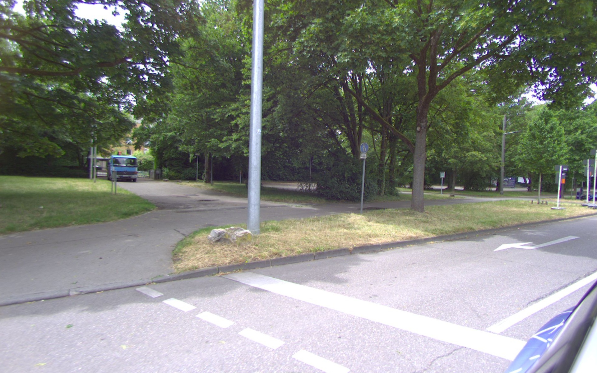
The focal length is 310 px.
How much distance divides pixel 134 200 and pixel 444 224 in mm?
12366

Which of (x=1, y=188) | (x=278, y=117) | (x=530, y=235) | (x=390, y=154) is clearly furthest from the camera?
(x=390, y=154)

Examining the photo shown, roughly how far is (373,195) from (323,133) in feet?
19.7

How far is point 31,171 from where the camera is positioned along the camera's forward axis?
104 feet

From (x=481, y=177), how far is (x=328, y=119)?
30489 millimetres

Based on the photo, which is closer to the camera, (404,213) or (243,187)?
(404,213)

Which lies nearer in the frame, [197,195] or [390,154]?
[197,195]

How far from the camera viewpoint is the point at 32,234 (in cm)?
690

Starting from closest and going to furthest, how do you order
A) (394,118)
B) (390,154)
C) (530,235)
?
(530,235) < (390,154) < (394,118)

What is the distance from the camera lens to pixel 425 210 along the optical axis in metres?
12.6

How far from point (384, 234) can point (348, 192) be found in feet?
35.0

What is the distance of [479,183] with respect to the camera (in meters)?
39.5

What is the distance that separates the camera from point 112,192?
51.7 ft

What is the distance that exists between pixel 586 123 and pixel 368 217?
31.8 m

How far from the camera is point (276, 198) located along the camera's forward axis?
17669mm

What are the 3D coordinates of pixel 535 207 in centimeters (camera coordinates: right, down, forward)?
(1379, 135, 1763)

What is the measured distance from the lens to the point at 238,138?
20384 millimetres

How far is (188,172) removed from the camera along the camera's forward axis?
3604cm

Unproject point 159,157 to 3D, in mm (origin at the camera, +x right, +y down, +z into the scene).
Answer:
(-17383, -3174, 39656)

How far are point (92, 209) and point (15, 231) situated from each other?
10.8 ft

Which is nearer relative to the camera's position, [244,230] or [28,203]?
[244,230]

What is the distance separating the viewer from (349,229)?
837 centimetres

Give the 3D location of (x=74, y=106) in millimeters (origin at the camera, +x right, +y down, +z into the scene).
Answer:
(-9778, -3266, 13740)
